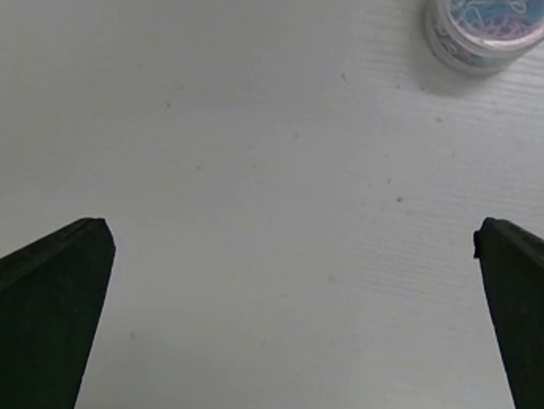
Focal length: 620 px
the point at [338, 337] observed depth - 13in
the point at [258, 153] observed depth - 13in
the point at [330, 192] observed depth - 13in
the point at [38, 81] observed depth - 14in
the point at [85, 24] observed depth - 14in
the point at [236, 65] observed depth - 13in
